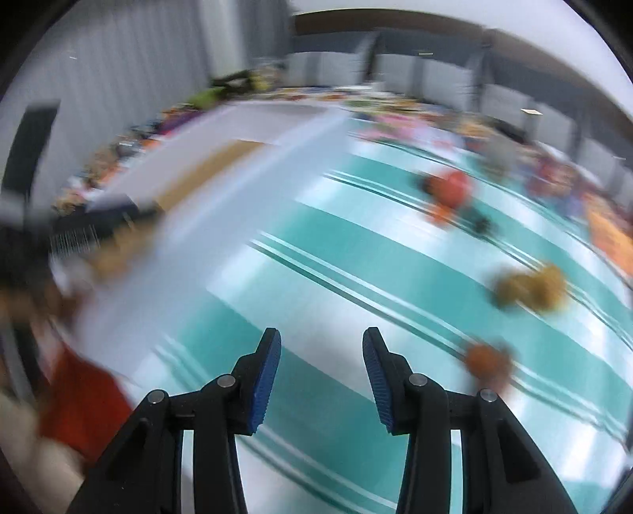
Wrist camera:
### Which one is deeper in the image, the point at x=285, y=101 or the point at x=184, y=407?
The point at x=285, y=101

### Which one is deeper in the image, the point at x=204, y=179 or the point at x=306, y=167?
The point at x=204, y=179

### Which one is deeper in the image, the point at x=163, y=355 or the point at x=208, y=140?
The point at x=208, y=140

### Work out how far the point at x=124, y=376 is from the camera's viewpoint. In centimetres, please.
About 18.0 cm

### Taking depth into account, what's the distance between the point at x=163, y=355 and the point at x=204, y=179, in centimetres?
About 32.9 cm

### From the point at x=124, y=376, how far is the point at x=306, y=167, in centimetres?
About 34.7 cm

